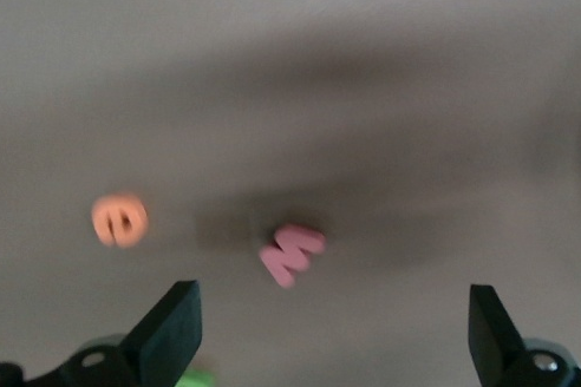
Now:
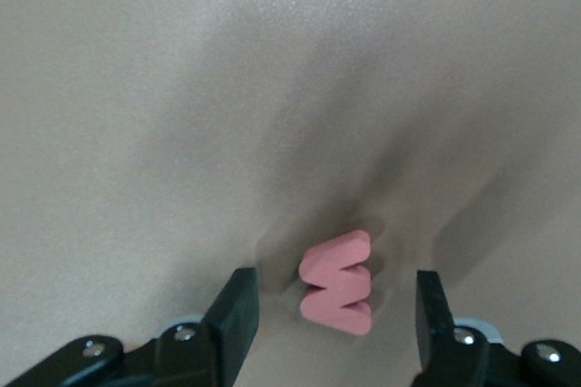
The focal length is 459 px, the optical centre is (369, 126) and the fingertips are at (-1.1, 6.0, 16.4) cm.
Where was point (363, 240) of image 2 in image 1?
[320, 240]
